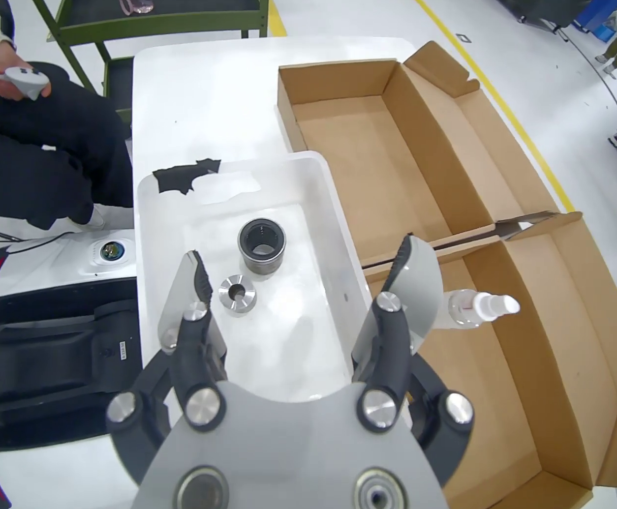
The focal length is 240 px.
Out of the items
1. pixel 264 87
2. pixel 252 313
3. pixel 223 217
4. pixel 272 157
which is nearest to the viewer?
pixel 272 157

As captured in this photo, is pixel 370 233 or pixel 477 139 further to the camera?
pixel 477 139

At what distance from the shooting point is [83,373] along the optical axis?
0.489 metres

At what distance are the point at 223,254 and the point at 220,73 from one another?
34.7 centimetres

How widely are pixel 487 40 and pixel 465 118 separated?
7.271 feet

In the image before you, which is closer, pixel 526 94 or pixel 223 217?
pixel 223 217

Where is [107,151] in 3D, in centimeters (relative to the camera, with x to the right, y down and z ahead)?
(-48.4, -24.6, 51.5)

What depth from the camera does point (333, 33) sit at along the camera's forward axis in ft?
4.578

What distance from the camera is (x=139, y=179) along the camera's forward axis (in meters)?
0.320

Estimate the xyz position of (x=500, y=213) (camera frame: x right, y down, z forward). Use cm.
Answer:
(26.4, -5.6, 31.4)

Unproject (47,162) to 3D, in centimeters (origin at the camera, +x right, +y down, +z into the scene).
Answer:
(-51.8, -18.1, 40.6)

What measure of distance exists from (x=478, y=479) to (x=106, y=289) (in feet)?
2.407

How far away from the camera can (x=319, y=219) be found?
0.964ft

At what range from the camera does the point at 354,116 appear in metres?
0.401

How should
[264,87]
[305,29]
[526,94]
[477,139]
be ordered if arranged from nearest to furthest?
[264,87]
[477,139]
[305,29]
[526,94]

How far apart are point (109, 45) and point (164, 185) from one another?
1693 millimetres

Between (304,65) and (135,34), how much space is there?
72.7cm

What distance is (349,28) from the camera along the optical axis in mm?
1437

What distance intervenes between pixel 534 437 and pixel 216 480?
0.443m

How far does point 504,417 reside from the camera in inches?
11.54

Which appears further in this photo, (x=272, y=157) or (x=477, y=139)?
(x=477, y=139)

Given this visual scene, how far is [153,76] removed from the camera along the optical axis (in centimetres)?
37.5

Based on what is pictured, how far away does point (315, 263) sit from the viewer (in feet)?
1.052
